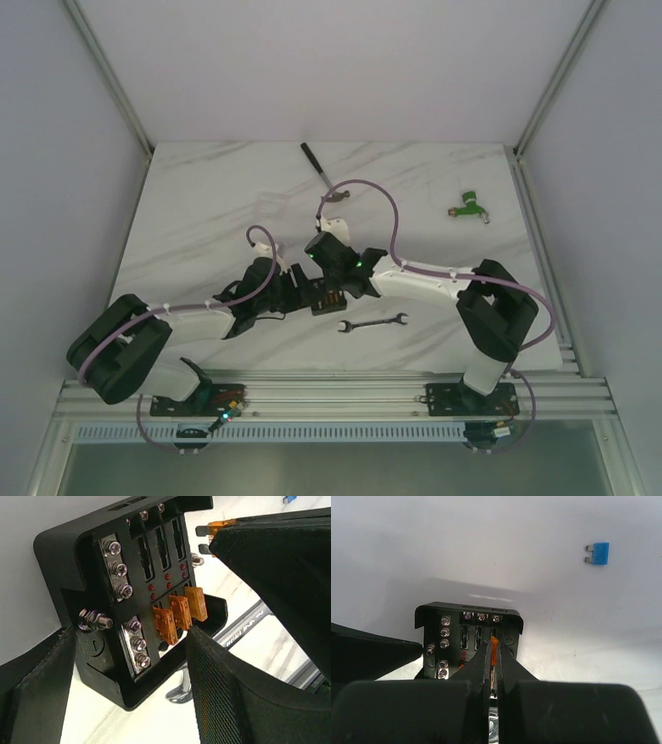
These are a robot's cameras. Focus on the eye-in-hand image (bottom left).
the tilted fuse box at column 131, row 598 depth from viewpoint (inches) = 6
